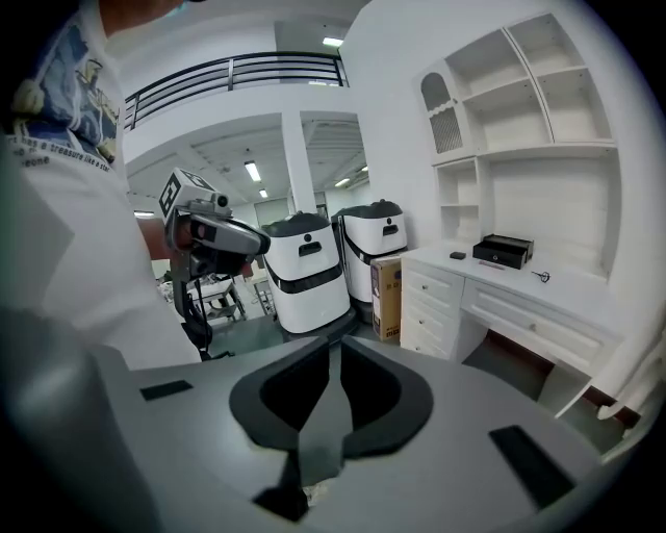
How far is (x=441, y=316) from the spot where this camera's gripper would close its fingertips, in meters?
0.79

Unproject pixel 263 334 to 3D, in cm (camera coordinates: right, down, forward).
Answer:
(-75.7, 75.4, 150.9)

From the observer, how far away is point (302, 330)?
1.13 m

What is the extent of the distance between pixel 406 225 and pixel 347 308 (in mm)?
1025

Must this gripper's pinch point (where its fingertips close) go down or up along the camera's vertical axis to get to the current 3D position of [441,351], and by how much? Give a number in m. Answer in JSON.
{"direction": "down", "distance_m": 0.419}

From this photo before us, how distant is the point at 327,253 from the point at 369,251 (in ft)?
1.18

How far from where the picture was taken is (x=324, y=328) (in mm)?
1189

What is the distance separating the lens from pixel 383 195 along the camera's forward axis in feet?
5.68

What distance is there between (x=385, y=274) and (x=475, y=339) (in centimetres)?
75.8

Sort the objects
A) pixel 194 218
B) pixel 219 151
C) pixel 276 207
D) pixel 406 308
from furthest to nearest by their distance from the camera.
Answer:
pixel 276 207
pixel 219 151
pixel 406 308
pixel 194 218

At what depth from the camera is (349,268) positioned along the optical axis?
144.6 centimetres

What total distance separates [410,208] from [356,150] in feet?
9.44

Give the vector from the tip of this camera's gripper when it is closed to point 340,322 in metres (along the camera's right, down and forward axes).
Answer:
(0.054, 0.432, 1.153)

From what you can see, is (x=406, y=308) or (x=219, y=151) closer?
(x=406, y=308)

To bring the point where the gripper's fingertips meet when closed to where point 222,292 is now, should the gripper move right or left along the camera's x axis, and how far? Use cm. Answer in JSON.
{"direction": "left", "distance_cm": 140.1}

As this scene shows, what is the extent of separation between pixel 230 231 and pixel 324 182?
5.45 metres

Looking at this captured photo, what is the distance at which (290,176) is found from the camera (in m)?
1.64

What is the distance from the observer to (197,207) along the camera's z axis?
0.17 metres

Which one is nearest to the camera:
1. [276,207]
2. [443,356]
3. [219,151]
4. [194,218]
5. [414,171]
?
[194,218]

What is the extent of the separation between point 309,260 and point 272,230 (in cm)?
31.9

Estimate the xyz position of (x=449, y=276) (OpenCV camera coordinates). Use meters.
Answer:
(0.484, 0.054, 0.585)

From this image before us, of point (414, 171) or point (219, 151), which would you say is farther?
point (219, 151)

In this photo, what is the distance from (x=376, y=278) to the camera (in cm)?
106.4

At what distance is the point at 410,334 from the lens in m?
0.93

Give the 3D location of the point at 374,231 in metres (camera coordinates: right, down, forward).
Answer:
(0.308, -0.254, 1.212)

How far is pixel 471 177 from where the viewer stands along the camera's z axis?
769 mm

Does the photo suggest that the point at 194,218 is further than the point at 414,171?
No
